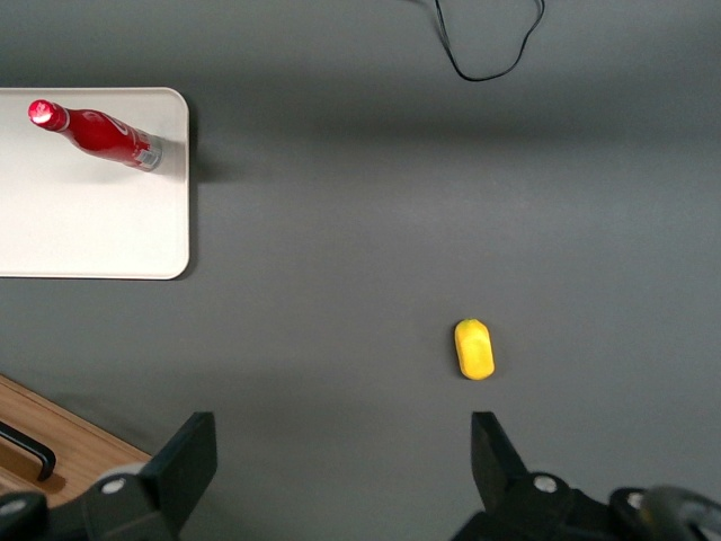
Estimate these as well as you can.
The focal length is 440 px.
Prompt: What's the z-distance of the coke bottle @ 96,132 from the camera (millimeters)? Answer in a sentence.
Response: Seen from the camera, the coke bottle @ 96,132 lies at a depth of 480 millimeters.

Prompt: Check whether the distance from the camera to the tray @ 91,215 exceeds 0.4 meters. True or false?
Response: true

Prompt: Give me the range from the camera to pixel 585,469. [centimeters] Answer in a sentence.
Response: In camera coordinates, pixel 585,469 has a depth of 60.9 centimeters.

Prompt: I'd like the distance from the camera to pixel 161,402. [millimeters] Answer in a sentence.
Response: Looking through the camera, pixel 161,402 is about 628 millimeters away.

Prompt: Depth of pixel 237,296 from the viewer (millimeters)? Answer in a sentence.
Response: From where the picture was taken, pixel 237,296 is about 616 millimeters away.

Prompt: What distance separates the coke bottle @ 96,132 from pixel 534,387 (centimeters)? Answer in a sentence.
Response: From the coke bottle @ 96,132 to pixel 534,387 it is 63.7 centimeters.

